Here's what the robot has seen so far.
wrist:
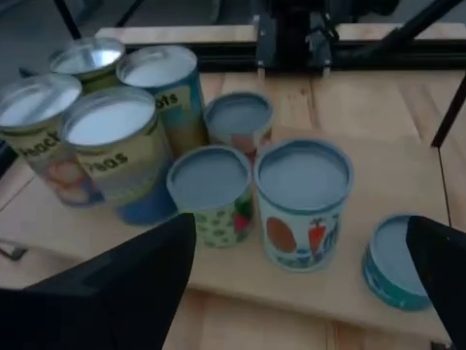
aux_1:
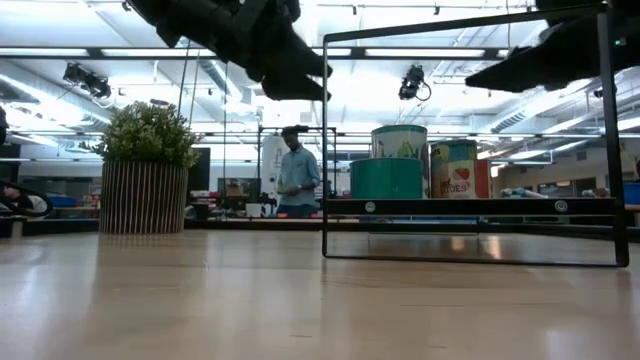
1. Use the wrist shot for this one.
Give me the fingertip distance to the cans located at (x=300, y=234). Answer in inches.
4.0
